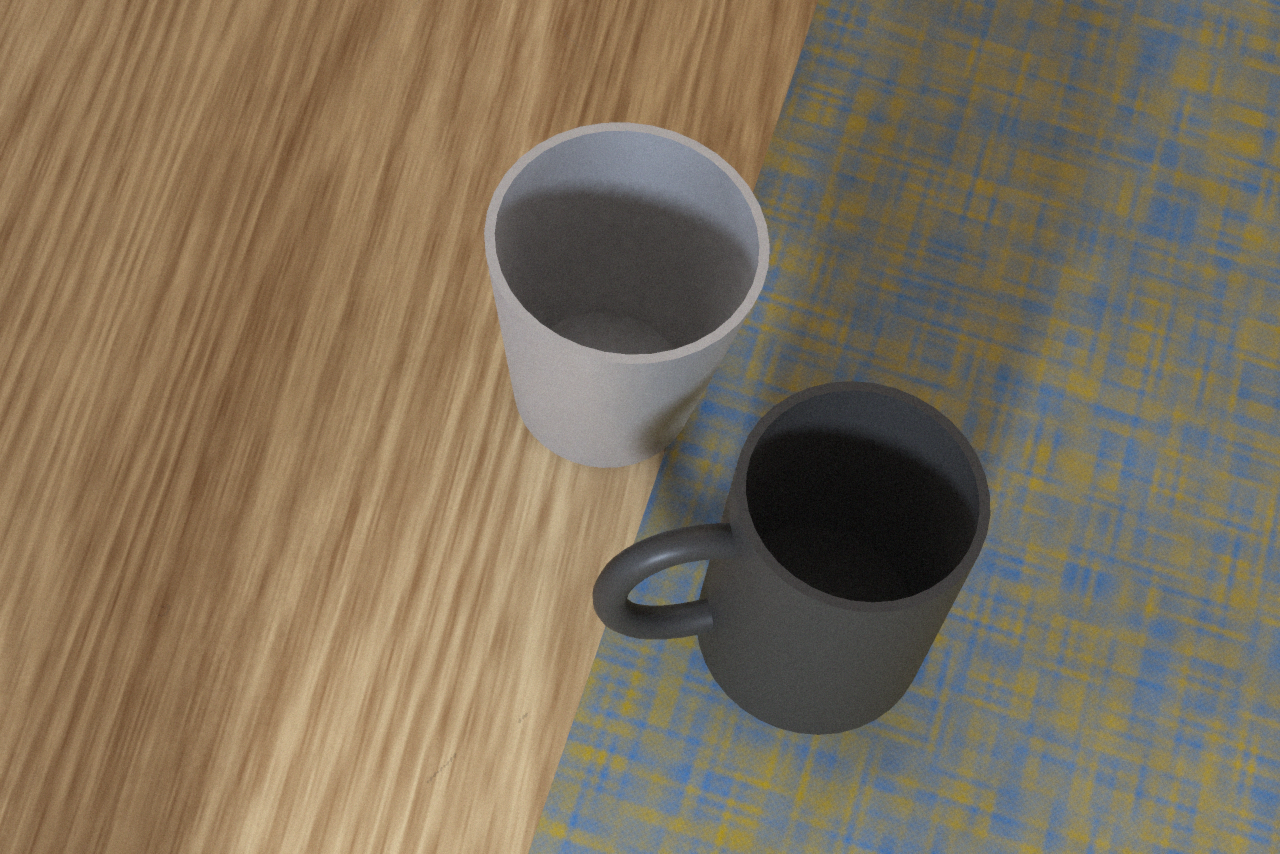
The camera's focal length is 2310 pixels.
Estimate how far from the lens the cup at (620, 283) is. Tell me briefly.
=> Looks like 29.0 inches.
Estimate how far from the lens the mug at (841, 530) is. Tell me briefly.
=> Looks like 28.3 inches.
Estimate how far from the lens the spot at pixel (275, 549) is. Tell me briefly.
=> Looks like 27.7 inches.
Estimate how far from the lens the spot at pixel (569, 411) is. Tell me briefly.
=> Looks like 27.1 inches.
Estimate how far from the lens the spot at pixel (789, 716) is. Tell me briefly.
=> Looks like 26.8 inches.
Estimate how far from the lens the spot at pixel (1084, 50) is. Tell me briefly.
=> Looks like 32.4 inches.
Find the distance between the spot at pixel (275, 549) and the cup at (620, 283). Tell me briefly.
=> 5.4 inches or so.
